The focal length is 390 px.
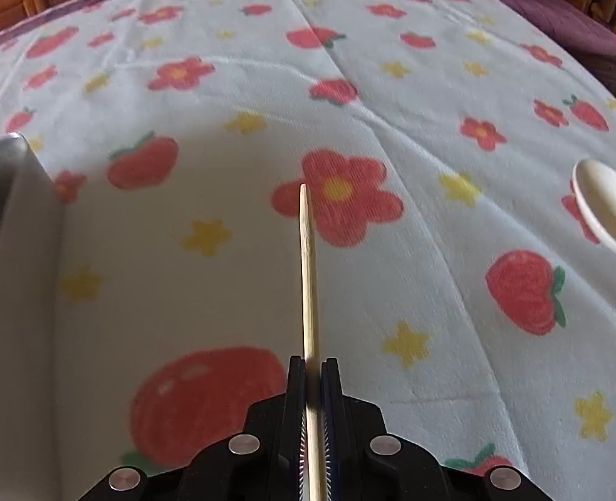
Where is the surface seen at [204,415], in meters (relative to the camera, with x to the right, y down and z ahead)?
(-0.044, 0.068, 0.147)

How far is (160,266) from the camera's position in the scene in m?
0.186

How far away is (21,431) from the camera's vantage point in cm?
11.0

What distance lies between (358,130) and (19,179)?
204mm

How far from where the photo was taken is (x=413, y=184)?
0.217 metres

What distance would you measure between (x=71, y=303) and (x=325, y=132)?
18.3cm

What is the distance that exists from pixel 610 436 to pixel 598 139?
0.834ft

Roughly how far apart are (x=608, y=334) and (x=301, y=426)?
188 mm

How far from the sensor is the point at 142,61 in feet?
0.998

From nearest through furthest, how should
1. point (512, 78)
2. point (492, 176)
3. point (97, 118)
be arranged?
point (492, 176) → point (97, 118) → point (512, 78)

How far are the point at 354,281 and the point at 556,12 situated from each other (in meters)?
1.025

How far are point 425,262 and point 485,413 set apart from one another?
80 millimetres

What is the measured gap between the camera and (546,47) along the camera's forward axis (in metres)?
0.358

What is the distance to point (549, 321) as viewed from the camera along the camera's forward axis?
170 millimetres

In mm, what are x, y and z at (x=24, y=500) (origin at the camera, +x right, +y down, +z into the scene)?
(-112, 94, 95)

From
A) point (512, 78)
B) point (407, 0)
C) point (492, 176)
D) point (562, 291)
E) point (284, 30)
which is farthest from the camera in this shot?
point (407, 0)

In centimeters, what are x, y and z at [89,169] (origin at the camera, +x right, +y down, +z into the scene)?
(-14.7, -5.6, 22.7)

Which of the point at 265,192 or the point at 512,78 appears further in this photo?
the point at 512,78

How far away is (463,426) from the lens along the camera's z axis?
0.144 meters

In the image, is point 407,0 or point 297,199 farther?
point 407,0

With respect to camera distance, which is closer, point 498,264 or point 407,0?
point 498,264

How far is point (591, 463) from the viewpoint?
0.128 m

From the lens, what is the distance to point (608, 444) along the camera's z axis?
131 mm
